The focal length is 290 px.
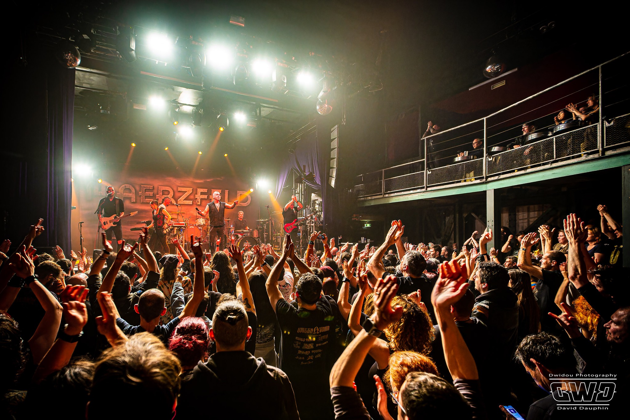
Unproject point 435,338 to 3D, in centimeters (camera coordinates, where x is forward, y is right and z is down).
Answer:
(171, 71, 75)

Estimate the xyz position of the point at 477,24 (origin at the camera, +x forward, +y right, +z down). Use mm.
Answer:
(8523, 4767, -5443)

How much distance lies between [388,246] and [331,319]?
1.16 metres

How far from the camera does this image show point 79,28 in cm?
636

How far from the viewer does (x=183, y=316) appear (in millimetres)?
1903

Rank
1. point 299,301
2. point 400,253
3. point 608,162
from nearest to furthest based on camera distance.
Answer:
point 299,301, point 400,253, point 608,162

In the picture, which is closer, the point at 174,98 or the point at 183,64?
the point at 183,64

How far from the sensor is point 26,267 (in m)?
1.90

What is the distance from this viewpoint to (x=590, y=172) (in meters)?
5.39

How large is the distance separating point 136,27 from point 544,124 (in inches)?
449

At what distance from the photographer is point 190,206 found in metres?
15.2

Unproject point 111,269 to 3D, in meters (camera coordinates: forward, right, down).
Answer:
(1.88, -1.31, 0.38)

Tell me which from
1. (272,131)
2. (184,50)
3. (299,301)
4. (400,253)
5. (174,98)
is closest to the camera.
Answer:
(299,301)

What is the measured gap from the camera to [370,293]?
2.35 metres

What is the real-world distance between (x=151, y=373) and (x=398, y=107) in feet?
43.1

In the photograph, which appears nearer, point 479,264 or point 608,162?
point 479,264

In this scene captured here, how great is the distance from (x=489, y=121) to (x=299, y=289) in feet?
35.8

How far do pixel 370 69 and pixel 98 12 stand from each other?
7.02m

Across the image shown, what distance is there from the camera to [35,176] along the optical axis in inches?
246

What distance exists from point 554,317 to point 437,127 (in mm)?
9618

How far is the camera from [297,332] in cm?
189

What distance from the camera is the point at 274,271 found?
2221 millimetres

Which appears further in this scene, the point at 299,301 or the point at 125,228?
the point at 125,228
